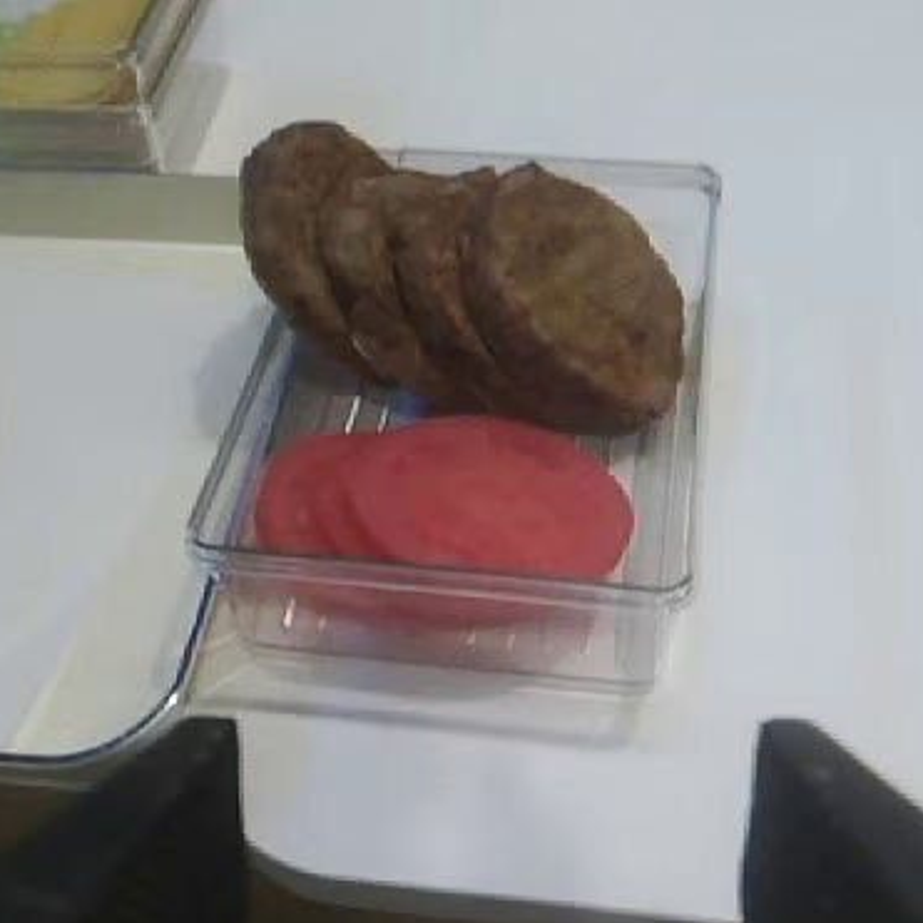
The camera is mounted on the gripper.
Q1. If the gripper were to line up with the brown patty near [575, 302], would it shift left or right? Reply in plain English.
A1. Measured against the claw, the brown patty near [575, 302] lies right.

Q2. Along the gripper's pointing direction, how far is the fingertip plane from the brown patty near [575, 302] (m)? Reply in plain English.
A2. The forward distance from the fingertips along the approach axis to the brown patty near [575, 302] is 0.283 m.

